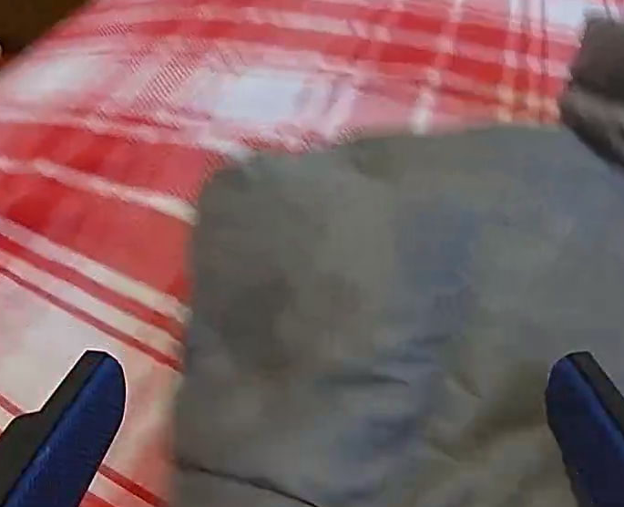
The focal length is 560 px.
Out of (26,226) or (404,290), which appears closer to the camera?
(404,290)

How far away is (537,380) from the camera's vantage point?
136 millimetres

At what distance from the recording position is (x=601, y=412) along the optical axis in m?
0.087

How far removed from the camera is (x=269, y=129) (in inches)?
10.16

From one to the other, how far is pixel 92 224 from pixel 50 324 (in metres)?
0.051

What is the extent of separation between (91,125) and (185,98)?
5.4cm

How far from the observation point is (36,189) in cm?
25.0

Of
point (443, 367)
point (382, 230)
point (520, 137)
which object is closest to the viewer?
point (443, 367)

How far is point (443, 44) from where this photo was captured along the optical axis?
29.6 centimetres

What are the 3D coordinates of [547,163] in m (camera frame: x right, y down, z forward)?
(0.087, -0.032, 0.192)

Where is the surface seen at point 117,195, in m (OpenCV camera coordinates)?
(-0.087, -0.025, 0.240)

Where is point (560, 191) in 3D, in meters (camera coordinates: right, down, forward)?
(0.087, -0.020, 0.181)

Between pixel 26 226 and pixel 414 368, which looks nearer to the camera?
pixel 414 368

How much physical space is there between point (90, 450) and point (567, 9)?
363 mm

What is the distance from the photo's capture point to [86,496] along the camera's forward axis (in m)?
0.156

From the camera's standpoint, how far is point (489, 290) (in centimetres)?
15.8

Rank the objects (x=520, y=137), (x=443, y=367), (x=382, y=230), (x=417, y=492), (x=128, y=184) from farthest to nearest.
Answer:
(x=128, y=184) → (x=520, y=137) → (x=382, y=230) → (x=443, y=367) → (x=417, y=492)

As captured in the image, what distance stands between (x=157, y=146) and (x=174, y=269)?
78mm

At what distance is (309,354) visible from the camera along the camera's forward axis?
142mm

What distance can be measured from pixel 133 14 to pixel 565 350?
14.63 inches

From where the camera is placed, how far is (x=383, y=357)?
139 mm

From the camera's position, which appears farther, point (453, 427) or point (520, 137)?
point (520, 137)

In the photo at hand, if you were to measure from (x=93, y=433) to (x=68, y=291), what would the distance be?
12.4cm
